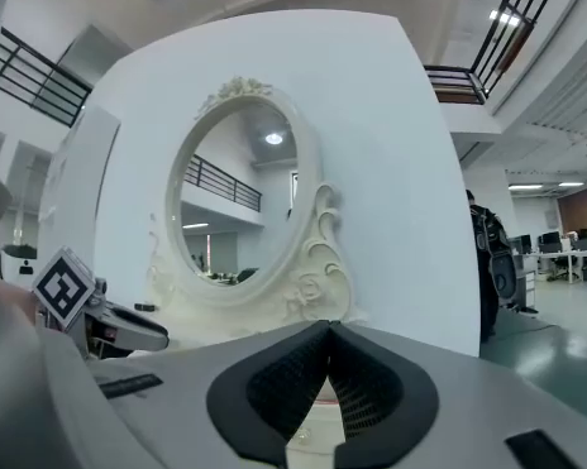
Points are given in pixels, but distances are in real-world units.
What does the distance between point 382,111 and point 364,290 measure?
0.491 metres

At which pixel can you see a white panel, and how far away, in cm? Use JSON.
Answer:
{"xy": [416, 192], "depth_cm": 39.5}

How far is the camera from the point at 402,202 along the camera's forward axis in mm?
403

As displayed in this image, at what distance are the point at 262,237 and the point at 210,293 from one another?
0.199m

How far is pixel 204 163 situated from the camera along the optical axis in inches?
24.44

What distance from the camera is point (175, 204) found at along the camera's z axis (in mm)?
608

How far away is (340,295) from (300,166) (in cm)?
30.1

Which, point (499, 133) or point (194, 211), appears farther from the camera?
point (499, 133)

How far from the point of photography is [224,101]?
21.70 inches

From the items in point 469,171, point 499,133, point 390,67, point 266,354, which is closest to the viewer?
point 266,354

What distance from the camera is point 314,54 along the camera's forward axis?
1.748 ft

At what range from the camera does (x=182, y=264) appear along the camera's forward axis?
21.40 inches

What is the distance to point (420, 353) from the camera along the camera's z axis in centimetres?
6.3

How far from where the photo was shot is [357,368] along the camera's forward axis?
7.5cm

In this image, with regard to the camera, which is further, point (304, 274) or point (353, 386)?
point (304, 274)

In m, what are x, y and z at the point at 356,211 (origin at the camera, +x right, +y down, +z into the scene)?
(0.148, -0.054, 0.436)

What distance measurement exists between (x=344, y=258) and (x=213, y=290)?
34.0 centimetres

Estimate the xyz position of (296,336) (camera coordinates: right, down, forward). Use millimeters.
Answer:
(0, 51, 90)
